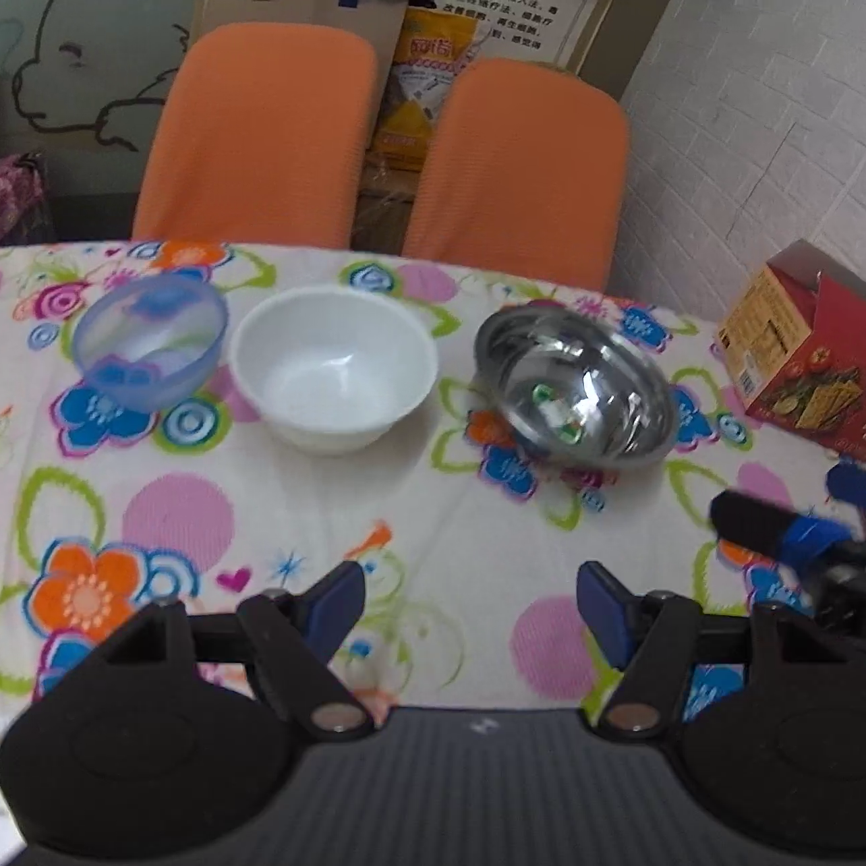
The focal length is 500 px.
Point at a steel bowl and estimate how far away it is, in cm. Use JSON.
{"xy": [574, 388], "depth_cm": 35.1}
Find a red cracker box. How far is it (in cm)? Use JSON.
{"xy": [824, 358], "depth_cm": 37.4}
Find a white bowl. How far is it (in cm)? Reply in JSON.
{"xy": [335, 368], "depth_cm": 31.1}
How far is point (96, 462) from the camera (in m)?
0.216
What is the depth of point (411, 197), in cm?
96.3
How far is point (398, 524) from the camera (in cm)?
26.2
